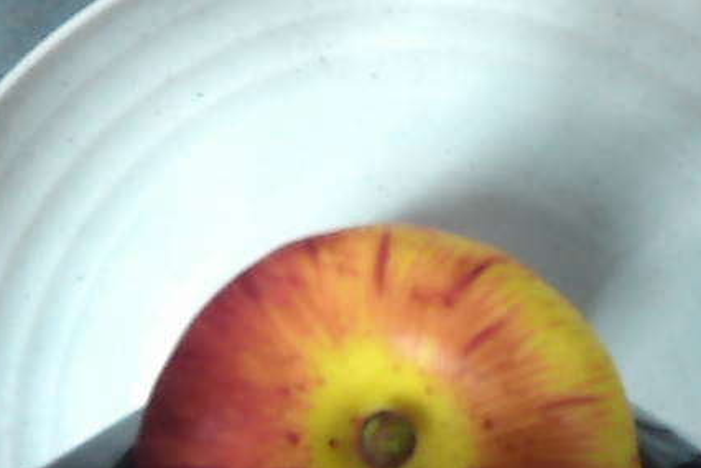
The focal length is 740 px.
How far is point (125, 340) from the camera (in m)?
0.150
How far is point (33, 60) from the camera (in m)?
0.127
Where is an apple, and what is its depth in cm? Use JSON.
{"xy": [387, 412], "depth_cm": 8.8}
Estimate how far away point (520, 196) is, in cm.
14.8
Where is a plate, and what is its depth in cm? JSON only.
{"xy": [530, 83], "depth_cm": 14.1}
